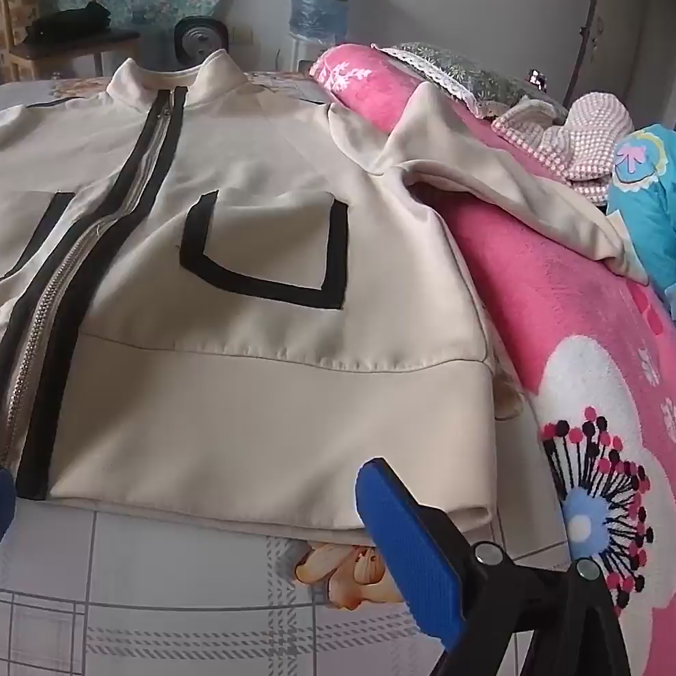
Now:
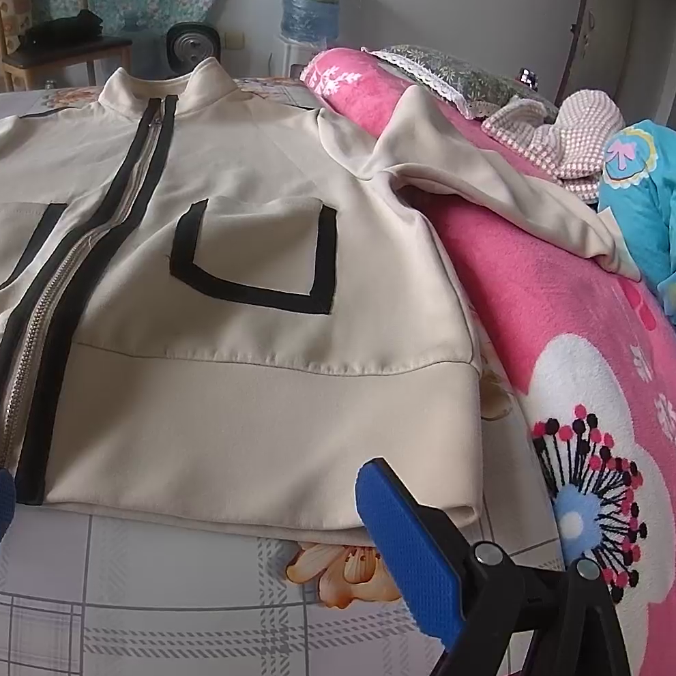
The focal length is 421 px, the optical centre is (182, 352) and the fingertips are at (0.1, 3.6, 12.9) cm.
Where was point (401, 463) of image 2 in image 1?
[412, 462]
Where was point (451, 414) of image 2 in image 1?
[464, 413]
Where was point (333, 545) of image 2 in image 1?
[344, 545]
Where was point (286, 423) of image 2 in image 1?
[297, 419]
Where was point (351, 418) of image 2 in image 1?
[364, 416]
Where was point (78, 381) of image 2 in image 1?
[84, 373]
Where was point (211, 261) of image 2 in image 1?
[222, 253]
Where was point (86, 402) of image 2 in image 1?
[93, 395]
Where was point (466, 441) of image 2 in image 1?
[479, 441]
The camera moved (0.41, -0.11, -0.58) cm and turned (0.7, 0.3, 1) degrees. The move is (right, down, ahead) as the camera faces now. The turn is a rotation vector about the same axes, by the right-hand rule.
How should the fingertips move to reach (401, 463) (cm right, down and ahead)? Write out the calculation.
In image 1: (412, 462)
Lens distortion: too large to triangulate
Estimated depth ≈ 18.0 cm
Right of the camera ≈ 10.7 cm
Down from the camera ≈ 5.4 cm
Offset = (right, down, depth) − fingertips = (10.7, 5.4, 18.0) − (0.1, 3.6, 12.9) = (10.6, 1.8, 5.1) cm
Between the fingers? no
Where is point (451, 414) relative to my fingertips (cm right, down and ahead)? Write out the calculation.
In image 1: (464, 413)
Lens distortion: too large to triangulate
Estimated depth ≈ 17.6 cm
Right of the camera ≈ 13.3 cm
Down from the camera ≈ 3.1 cm
Offset = (right, down, depth) − fingertips = (13.3, 3.1, 17.6) − (0.1, 3.6, 12.9) = (13.2, -0.5, 4.7) cm
Between the fingers? no
